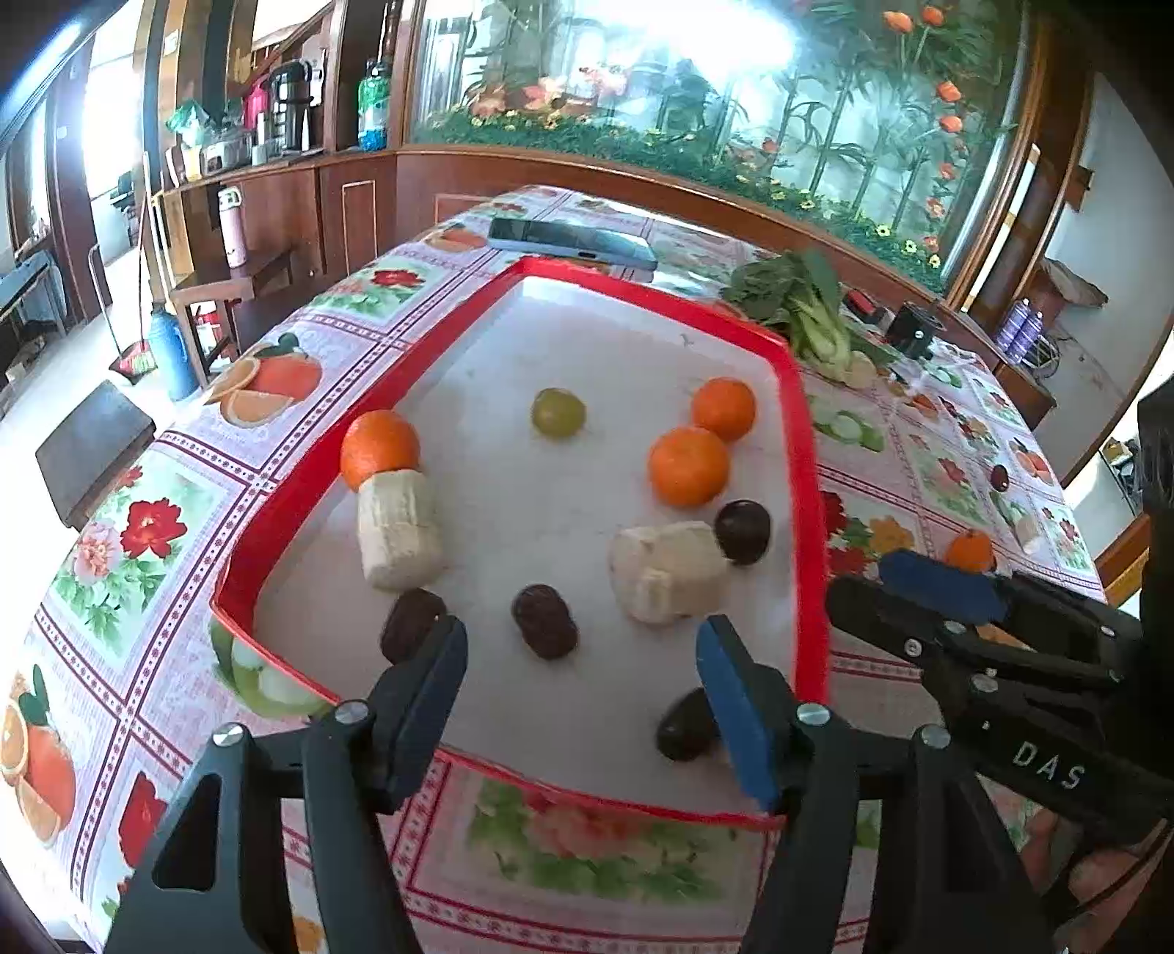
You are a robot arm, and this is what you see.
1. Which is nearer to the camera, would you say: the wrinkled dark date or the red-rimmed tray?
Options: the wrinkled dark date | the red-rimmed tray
the wrinkled dark date
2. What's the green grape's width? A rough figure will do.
0.03 m
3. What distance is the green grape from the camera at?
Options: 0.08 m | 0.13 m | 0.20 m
0.20 m
